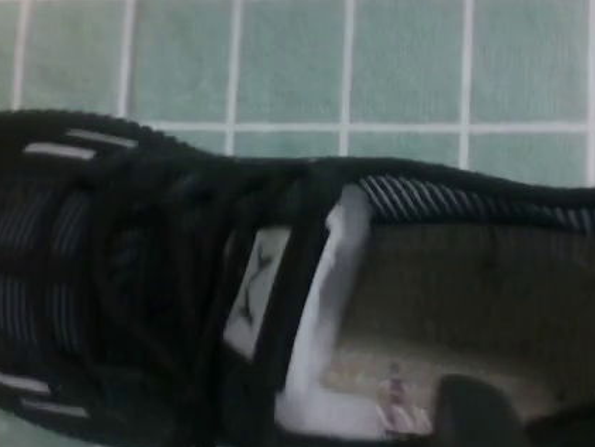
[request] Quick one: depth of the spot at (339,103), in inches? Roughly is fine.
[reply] Estimated at 10 inches.
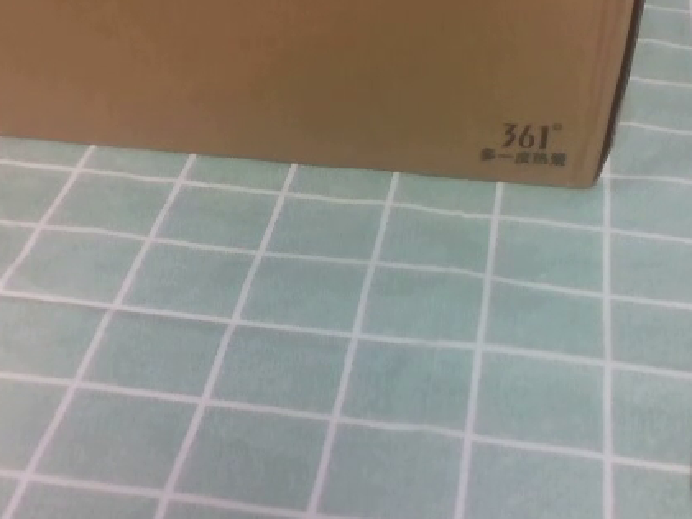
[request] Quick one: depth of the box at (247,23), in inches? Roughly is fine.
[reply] Estimated at 16 inches.
